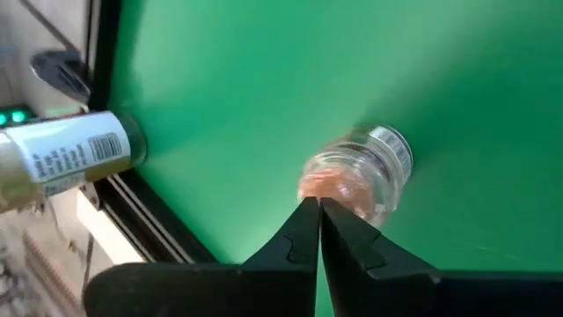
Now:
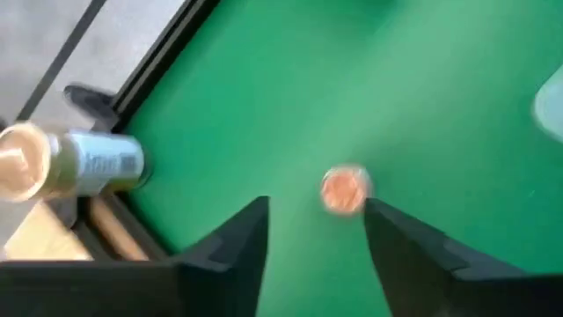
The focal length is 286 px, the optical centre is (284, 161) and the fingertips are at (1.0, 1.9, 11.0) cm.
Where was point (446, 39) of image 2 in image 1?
out of view
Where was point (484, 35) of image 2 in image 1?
out of view
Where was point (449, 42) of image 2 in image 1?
out of view
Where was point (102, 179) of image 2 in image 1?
[74, 174]
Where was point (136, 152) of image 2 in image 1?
[115, 129]
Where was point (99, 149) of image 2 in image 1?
[51, 145]
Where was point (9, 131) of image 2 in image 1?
out of view
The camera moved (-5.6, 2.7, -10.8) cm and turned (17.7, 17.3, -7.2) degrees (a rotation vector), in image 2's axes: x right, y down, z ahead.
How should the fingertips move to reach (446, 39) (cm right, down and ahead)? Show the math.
In image 1: out of view, so can't triangulate
Depth by eye ~ 24.4 cm
Right of the camera ~ 14.0 cm
Down from the camera ~ -10.6 cm
Offset = (right, down, depth) - fingertips = (14.0, -10.6, 24.4) - (1.0, 1.9, 11.0) = (13.0, -12.5, 13.4) cm
Between the fingers? no
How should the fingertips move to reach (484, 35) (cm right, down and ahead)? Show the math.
In image 1: out of view, so can't triangulate
Depth by eye ~ 23.7 cm
Right of the camera ~ 16.8 cm
Down from the camera ~ -10.6 cm
Offset = (right, down, depth) - fingertips = (16.8, -10.6, 23.7) - (1.0, 1.9, 11.0) = (15.8, -12.5, 12.7) cm
Between the fingers? no
